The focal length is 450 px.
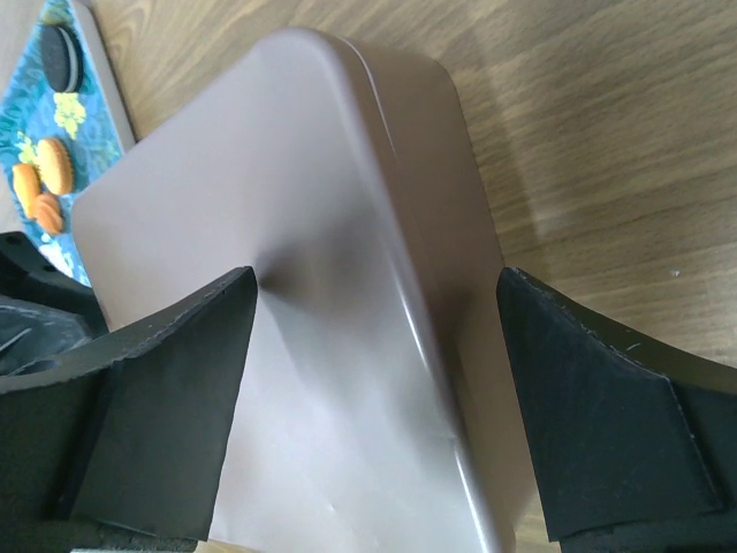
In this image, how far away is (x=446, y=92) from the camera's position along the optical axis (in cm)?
16.4

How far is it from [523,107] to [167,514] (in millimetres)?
165

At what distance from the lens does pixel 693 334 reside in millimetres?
142

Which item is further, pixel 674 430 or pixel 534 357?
pixel 534 357

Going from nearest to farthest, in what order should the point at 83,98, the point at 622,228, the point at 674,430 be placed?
the point at 674,430, the point at 622,228, the point at 83,98

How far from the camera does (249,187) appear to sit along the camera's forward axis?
0.14 metres

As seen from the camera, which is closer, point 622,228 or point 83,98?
point 622,228

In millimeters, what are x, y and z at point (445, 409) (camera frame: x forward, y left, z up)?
(125, -20, -36)

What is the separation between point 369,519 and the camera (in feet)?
0.50

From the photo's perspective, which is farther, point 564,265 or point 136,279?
point 136,279

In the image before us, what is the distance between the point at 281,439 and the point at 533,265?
116mm

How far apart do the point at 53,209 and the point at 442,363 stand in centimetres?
41.2

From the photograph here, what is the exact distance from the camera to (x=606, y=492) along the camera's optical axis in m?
0.08

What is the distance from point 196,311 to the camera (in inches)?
4.01

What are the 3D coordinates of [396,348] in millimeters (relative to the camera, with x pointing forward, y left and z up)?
(129, -7, -19)

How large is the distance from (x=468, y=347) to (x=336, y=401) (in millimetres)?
47

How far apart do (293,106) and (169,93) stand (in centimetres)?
21.0

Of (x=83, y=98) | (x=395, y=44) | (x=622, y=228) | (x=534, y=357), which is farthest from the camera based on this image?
(x=83, y=98)

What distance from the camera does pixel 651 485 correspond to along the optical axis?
0.230 feet

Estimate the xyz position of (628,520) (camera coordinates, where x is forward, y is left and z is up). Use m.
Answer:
(0.077, -0.044, -0.041)

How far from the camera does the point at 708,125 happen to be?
134 millimetres

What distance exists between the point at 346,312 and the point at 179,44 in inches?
9.58

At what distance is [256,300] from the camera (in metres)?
0.14
